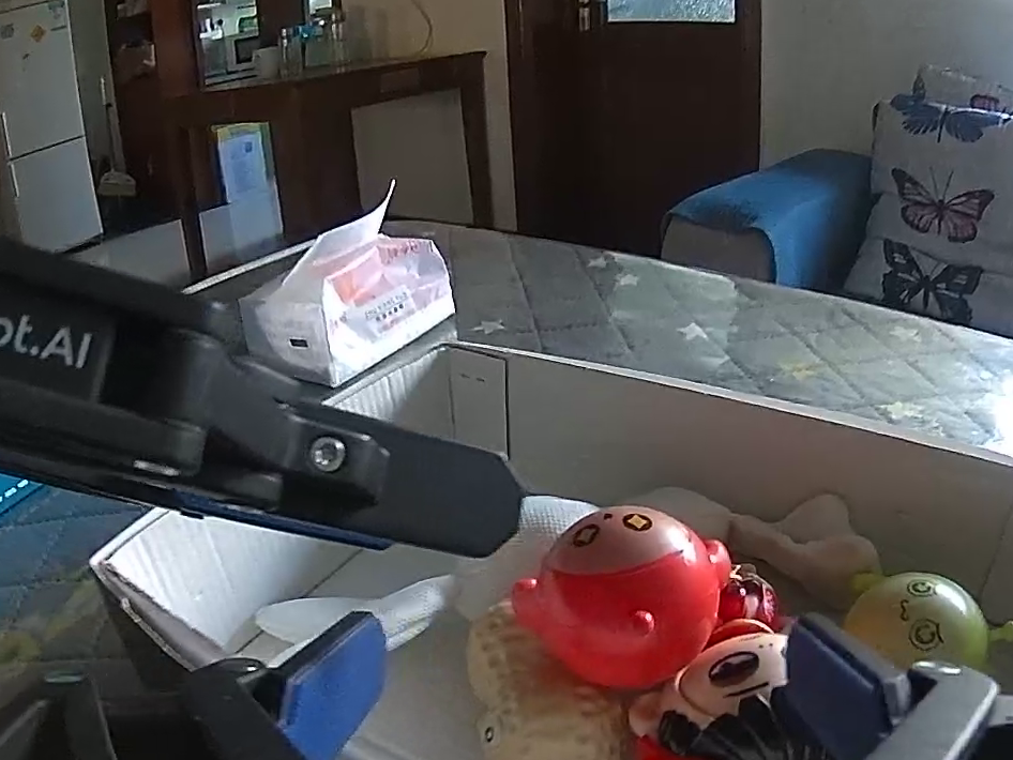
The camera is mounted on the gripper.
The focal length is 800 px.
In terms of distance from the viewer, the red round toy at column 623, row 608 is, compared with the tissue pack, closer.
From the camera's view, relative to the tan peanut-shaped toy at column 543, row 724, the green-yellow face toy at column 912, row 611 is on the right.
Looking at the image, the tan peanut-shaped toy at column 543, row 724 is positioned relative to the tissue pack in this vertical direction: down.
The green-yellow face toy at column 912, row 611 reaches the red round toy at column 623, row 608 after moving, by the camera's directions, 86 millimeters to the left, 9 millimeters up and 21 millimeters back.
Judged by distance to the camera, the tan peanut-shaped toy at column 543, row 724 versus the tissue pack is closer.
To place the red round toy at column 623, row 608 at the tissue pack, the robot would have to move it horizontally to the left in the image.
